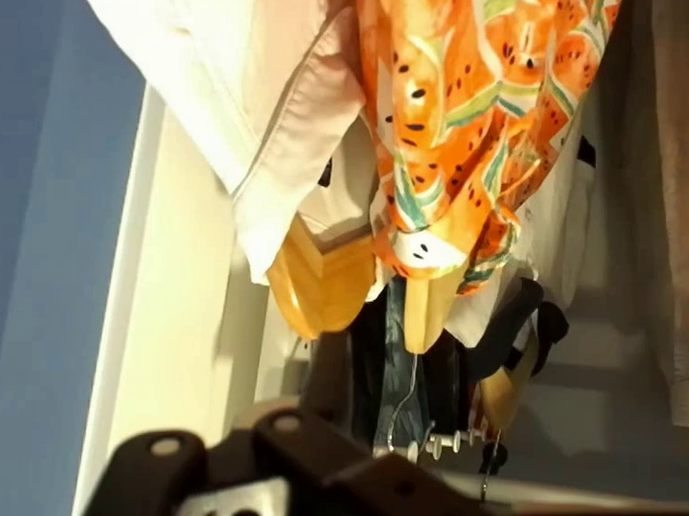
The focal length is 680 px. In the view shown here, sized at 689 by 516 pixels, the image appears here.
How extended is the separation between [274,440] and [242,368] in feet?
1.061

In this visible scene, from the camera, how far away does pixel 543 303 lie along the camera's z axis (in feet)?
2.210

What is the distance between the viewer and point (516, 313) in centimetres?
61.3

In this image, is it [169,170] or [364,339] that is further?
[364,339]

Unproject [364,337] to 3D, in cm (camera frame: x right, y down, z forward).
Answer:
(1.4, 5.2, 44.2)

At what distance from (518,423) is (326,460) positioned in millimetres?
837

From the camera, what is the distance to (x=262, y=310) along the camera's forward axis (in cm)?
44.7

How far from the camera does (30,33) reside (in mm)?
303

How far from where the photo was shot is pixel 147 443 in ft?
0.357

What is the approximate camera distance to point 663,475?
0.811 metres

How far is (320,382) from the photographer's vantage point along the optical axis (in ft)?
0.434

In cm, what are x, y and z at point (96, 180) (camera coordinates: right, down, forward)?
(-11.4, -3.5, 32.5)

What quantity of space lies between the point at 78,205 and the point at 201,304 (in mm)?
94

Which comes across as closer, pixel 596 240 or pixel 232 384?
pixel 232 384

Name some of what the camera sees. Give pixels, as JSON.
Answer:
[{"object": "white shirt", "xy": [289, 120]}]

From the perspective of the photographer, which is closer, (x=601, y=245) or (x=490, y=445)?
(x=490, y=445)

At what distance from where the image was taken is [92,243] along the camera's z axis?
32.5 centimetres

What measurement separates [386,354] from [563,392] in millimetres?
509
